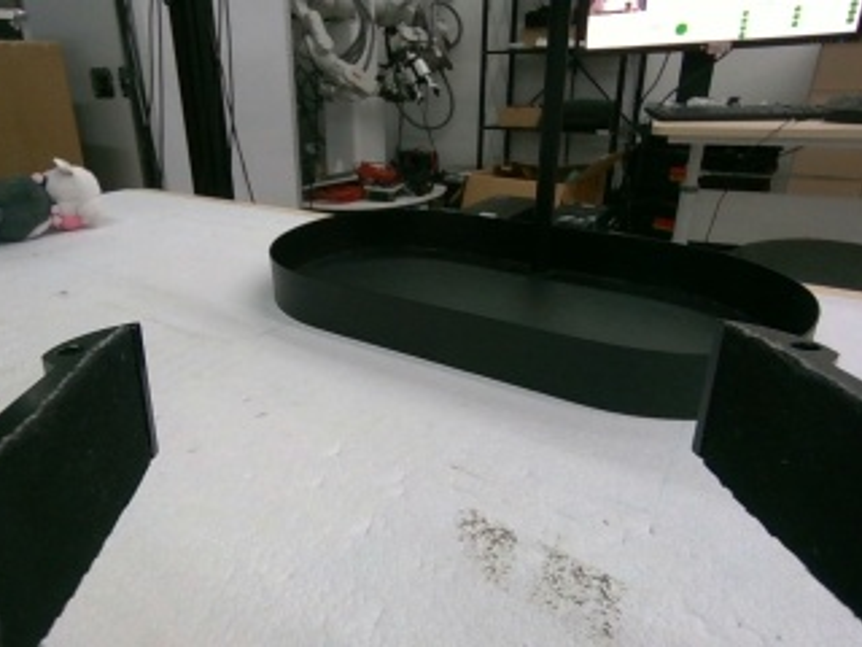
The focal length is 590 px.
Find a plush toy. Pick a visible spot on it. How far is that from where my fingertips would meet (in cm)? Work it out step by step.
Where the fingertips would meet: at (406, 356), depth: about 11.2 cm
Plush toy: at (22, 208), depth: about 51.0 cm
Ahead = object depth - fingertip depth = 51.0 - 11.2 = 39.8 cm
Right of the fingertips: about -30.4 cm
Down from the fingertips: about -10.6 cm
Total distance = sqrt(ahead^2 + right^2 + down^2) = sqrt(39.8^2 + (-30.4)^2 + (-10.6)^2) = 51.2 cm
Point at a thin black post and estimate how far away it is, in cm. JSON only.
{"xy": [200, 109], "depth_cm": 143.4}
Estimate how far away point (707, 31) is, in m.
1.40
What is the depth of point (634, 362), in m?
0.23
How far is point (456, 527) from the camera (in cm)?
18.4
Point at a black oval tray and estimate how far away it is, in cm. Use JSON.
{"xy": [467, 324], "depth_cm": 26.4}
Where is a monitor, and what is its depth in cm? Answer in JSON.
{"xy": [661, 28], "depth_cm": 143.8}
